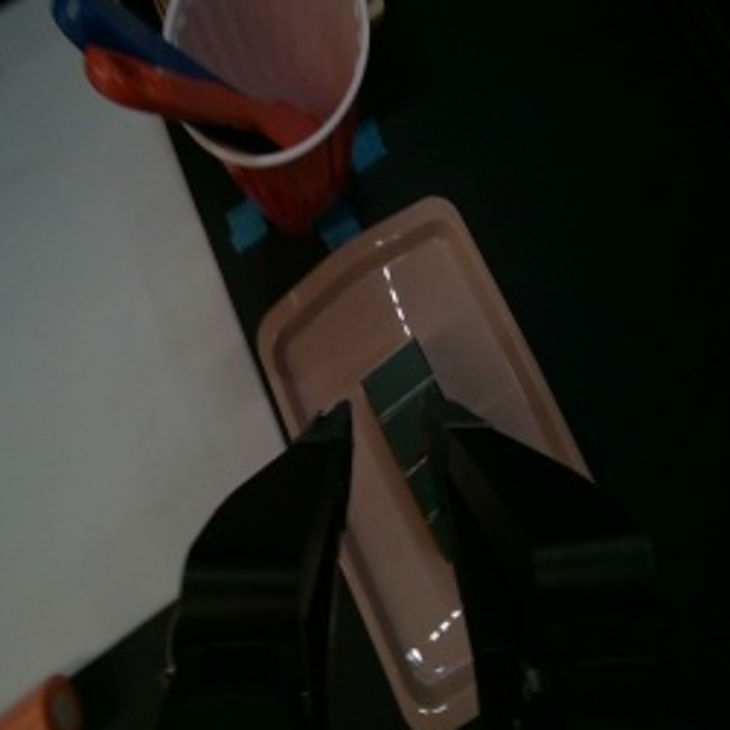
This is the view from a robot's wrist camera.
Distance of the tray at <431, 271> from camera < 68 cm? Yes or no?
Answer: yes
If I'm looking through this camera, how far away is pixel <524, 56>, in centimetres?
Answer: 34.8 cm
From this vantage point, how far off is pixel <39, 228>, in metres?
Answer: 0.335 m
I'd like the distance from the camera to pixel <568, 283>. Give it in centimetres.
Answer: 31.3 cm
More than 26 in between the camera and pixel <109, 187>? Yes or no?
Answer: no
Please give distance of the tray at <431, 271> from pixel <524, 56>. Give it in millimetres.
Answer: 153 mm
